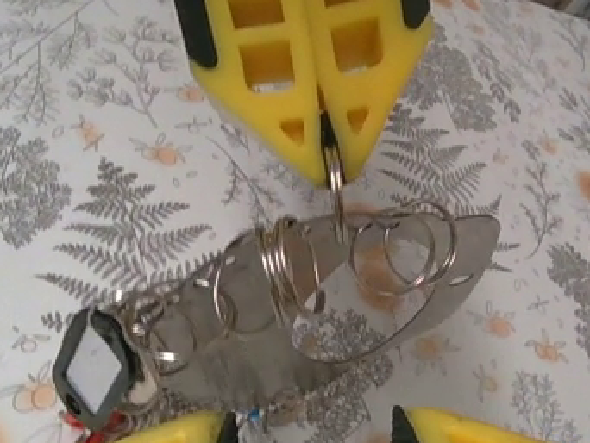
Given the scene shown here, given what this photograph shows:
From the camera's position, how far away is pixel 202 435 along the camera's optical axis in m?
0.08

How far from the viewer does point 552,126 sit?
0.58 m

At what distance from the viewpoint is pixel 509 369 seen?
0.40 m

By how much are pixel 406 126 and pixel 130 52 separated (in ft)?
0.67

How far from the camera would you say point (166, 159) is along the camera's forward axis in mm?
391

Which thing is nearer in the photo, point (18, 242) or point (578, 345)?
point (18, 242)

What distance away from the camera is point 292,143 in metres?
0.14

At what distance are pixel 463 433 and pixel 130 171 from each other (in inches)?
12.56

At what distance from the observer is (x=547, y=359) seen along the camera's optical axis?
41.2cm

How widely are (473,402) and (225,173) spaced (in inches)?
7.54

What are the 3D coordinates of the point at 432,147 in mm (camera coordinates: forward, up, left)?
(495, 55, -102)

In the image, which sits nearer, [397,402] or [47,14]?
[397,402]

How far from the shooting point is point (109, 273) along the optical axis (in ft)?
1.10

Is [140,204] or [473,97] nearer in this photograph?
[140,204]

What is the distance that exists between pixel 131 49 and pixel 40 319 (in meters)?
0.20

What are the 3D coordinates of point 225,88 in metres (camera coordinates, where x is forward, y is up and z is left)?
(0.136, 0.027, 0.014)

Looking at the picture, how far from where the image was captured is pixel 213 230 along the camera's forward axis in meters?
0.37

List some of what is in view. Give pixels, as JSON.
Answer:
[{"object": "keyring", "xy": [442, 273]}]
